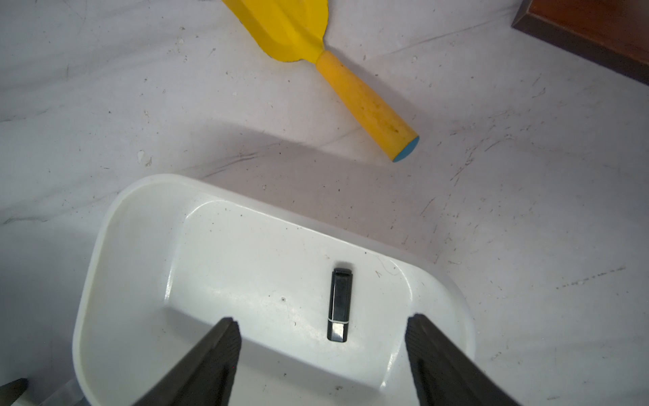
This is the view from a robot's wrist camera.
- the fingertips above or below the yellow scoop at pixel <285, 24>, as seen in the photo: Below.
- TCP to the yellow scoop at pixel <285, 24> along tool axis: 6.8 inches.
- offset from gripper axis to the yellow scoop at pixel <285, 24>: Left 1.3 inches, then up 4.9 inches.
